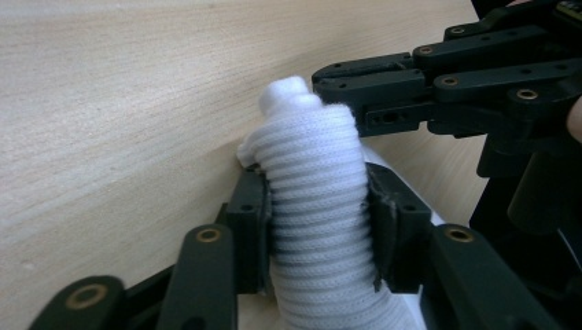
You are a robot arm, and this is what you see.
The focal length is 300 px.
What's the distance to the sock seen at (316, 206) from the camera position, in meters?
It's 0.078 m away.
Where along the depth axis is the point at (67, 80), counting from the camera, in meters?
Depth: 0.090 m.
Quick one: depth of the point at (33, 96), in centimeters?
Maybe 8.4 cm.
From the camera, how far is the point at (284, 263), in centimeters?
Estimated at 8.1 cm.
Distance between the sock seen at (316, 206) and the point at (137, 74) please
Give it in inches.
Estimated: 3.0 in.
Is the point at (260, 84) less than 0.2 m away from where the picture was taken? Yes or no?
Yes
